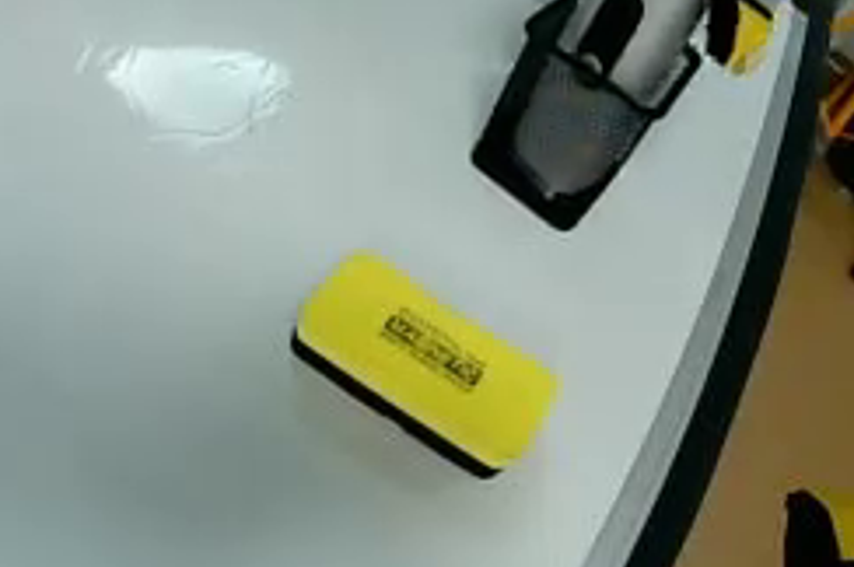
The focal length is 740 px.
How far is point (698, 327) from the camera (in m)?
0.370
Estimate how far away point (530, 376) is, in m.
0.300
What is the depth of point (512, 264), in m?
0.370
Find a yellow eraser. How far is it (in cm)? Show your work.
Location: (372, 330)
Edges: (316, 293), (532, 435)
Size in the image = sqrt((532 - 316)^2 + (435 - 293)^2) = 258 px
Actual size: about 10.8 cm
Depth = focal length * actual size / size in the image = 740 * 10.8 / 258 = 31.0 cm
